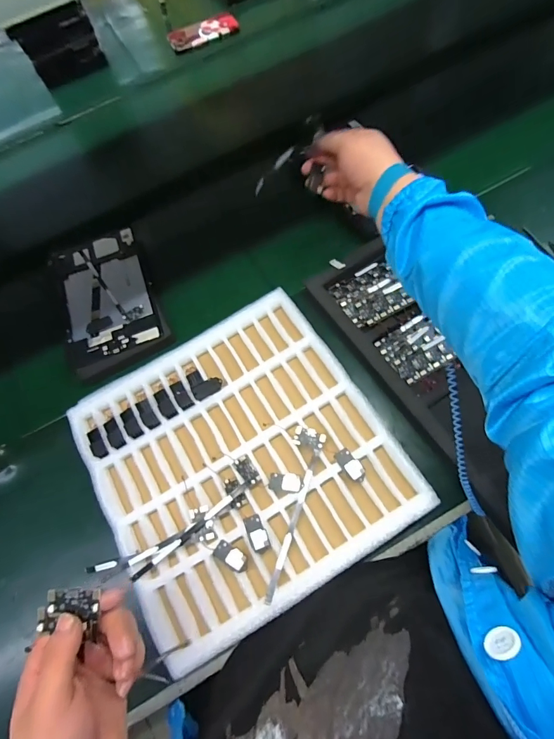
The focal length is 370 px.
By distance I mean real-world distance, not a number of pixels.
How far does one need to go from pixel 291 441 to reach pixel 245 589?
16.9cm

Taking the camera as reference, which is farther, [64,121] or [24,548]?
[64,121]

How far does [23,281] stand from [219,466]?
31.80 inches

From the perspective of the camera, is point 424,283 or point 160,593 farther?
point 160,593

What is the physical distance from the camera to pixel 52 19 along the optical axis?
82.6 cm

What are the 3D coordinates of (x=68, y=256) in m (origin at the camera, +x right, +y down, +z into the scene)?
(-0.376, -0.204, 0.669)

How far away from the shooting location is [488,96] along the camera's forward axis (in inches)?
30.92

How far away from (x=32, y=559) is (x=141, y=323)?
1.346ft

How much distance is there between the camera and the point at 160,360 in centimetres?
52.9

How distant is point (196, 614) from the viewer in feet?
1.350

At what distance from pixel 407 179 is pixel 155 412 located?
1.329ft

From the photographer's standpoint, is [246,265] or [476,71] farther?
[476,71]

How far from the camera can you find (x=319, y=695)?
0.901ft

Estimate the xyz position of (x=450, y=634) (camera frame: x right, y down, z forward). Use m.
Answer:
(0.118, 0.180, 0.253)

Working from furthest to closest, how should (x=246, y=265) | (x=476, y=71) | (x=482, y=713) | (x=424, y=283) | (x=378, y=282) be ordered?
(x=476, y=71)
(x=246, y=265)
(x=378, y=282)
(x=424, y=283)
(x=482, y=713)

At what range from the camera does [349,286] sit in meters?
0.564

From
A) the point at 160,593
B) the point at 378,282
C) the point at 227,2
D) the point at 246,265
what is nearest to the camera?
the point at 160,593

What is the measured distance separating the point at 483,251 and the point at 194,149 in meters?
1.049

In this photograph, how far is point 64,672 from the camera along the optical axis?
0.252 meters

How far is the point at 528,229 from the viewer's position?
0.599 m

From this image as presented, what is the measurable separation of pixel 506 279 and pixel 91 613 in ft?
1.372

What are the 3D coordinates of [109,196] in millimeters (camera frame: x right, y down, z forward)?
(-492, -506, 1089)

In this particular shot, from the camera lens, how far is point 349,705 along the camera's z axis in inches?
9.62
